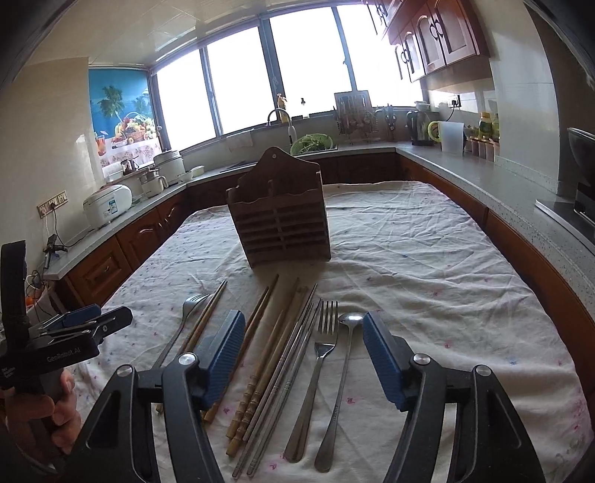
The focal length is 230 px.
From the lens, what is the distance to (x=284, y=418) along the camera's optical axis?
0.531 feet

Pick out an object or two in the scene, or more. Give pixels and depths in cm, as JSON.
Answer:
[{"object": "wooden holder", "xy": [279, 219], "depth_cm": 34.4}, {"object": "spoon", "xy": [343, 375], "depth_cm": 19.1}]

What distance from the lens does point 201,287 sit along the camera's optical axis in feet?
1.19

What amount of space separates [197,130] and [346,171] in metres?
1.67

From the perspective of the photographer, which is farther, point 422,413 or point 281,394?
point 281,394

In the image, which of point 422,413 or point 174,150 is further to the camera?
point 174,150

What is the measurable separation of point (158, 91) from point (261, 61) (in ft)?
3.96

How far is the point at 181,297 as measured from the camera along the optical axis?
0.34 m

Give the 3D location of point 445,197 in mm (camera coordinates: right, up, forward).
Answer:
(368, 148, 494)

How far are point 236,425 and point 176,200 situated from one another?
5.036 ft

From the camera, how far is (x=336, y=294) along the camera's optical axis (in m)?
0.29

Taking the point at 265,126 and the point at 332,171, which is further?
the point at 265,126

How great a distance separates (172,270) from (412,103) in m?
2.12

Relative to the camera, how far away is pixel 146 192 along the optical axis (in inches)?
53.37

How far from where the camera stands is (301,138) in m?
1.67

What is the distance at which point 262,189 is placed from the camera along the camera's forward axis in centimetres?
37.5

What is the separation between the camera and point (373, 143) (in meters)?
1.38

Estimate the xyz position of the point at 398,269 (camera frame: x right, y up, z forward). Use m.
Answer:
(0.138, -0.021, 0.309)
